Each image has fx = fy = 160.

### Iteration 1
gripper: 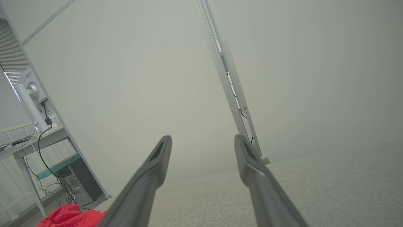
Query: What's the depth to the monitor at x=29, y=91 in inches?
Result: 41.7
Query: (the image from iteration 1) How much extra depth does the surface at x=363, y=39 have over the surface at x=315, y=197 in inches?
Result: 8.5
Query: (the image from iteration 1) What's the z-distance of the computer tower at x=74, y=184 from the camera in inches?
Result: 59.0

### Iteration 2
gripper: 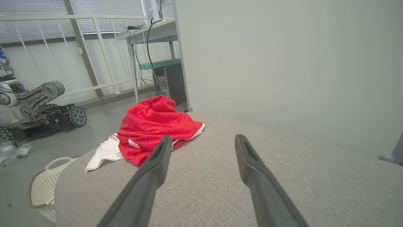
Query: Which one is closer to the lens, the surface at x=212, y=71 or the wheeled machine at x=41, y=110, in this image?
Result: surface at x=212, y=71
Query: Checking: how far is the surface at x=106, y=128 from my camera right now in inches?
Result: 60.2
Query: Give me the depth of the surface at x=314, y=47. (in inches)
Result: 19.5

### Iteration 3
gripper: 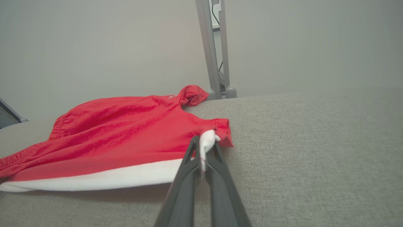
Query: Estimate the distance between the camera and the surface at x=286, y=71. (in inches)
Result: 19.5
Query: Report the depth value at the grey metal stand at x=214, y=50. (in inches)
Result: 19.1
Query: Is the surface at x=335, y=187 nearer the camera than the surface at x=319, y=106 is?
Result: Yes.

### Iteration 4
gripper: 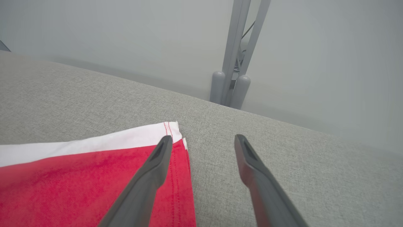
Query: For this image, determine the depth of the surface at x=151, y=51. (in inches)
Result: 18.1
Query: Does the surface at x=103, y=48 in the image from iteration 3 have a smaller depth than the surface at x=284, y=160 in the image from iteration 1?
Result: Yes.
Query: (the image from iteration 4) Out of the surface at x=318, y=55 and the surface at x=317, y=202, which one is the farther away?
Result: surface at x=318, y=55
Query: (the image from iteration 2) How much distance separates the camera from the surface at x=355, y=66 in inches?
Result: 17.4
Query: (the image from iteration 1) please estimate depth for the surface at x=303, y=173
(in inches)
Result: 14.4
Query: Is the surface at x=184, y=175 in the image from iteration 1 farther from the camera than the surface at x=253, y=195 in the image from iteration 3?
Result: Yes.
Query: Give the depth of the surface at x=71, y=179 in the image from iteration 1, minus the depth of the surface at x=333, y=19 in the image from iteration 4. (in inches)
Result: 47.3
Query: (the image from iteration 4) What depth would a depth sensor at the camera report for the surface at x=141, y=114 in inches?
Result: 8.4
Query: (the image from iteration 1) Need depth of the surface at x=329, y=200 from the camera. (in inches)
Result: 10.6
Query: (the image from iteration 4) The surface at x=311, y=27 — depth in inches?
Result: 12.1
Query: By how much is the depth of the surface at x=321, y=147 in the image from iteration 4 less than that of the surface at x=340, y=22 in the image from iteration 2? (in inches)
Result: 9.0
